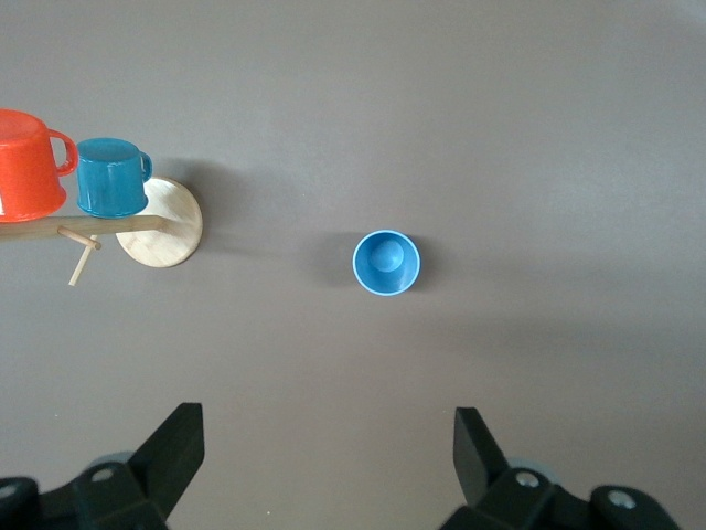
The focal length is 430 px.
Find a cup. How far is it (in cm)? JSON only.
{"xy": [386, 256], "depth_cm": 60.6}
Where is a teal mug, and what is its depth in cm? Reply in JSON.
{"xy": [114, 171], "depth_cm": 46.8}
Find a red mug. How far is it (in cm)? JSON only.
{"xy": [33, 193], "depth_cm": 35.7}
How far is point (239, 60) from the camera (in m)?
0.59
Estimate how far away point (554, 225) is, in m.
0.59
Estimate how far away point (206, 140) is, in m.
0.61
